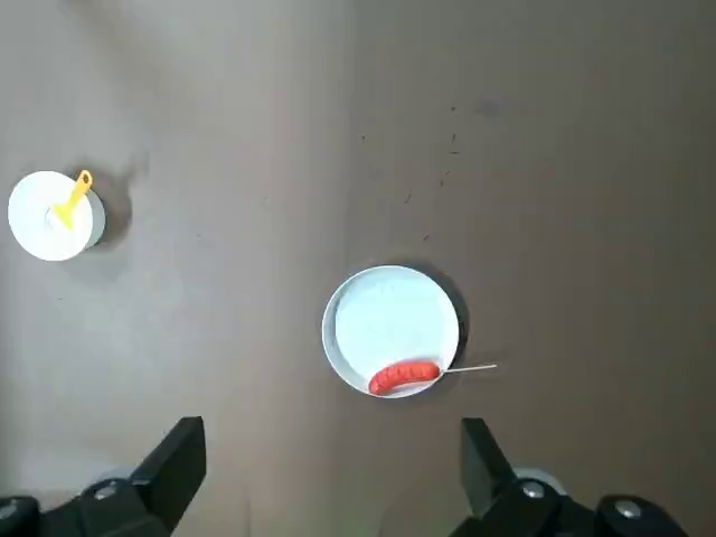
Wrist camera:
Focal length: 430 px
(1) Can you estimate how far the plate seen at (391, 320) is from the spot at (533, 444) (millimetres)? A rough figure will do. Number only.
Solution: 268
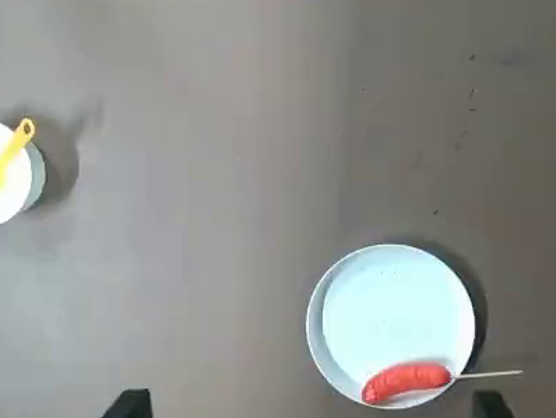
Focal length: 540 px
(2) Can you estimate how far the red sausage seen at (405, 380) is from the flat white plate seen at (394, 311) (millimetres)? A rough figure will do. Number only.
Solution: 76
